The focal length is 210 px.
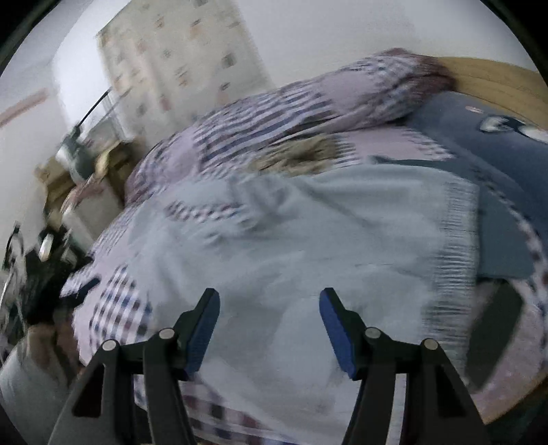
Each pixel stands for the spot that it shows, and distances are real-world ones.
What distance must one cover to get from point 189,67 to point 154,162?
75.0 cm

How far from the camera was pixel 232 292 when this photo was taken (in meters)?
0.330

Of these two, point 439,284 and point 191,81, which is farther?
point 191,81

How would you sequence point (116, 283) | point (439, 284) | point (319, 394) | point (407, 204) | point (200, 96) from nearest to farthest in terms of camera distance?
point (319, 394), point (439, 284), point (407, 204), point (116, 283), point (200, 96)

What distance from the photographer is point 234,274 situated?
366 mm

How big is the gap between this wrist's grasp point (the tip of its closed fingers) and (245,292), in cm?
20.4

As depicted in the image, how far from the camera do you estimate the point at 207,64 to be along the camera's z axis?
39.68 inches

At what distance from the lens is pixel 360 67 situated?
664mm

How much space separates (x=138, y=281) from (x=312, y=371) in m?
0.436

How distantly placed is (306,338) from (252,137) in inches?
33.82

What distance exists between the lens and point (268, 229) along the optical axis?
435 mm

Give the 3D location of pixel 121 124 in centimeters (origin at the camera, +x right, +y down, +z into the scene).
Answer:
(-132.7, -99.6, 132.1)

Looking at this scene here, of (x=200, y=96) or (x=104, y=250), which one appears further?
(x=200, y=96)

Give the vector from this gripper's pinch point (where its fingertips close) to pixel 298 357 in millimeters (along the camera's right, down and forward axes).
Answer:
(32, 109, 94)

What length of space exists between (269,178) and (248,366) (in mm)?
384

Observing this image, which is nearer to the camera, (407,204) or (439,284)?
(439,284)

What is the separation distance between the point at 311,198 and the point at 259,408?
37.2 cm

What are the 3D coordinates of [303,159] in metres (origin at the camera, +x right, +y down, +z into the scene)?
(0.099, -0.233, 0.598)

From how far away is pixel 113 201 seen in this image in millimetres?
1296

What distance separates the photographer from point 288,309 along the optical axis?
0.279 m

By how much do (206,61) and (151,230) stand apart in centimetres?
119.9

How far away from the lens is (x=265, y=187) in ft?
1.518

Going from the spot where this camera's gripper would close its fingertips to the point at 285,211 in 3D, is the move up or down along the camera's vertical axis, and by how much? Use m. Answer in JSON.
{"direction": "up", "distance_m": 0.088}

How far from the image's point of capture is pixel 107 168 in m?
1.224

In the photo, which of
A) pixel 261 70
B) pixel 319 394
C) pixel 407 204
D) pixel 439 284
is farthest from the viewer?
pixel 261 70

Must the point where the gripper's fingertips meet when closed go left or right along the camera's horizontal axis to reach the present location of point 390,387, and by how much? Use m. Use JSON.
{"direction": "right", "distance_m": 0.037}

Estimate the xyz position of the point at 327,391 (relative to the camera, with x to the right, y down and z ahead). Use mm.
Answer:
(63, 172, 182)
